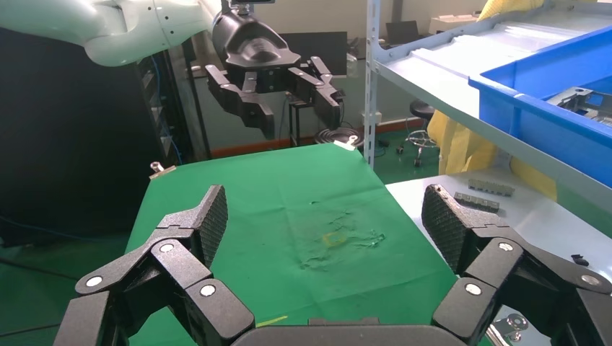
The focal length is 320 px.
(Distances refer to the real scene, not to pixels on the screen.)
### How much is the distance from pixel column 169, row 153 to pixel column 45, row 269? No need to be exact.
949 mm

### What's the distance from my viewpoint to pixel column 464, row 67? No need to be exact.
589 mm

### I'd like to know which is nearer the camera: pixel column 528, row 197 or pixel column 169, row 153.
Pixel column 528, row 197

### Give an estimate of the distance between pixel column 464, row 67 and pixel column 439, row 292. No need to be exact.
412 mm

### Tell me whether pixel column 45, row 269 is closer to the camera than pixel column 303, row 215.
Nope

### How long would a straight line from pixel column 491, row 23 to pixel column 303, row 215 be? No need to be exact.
629 mm

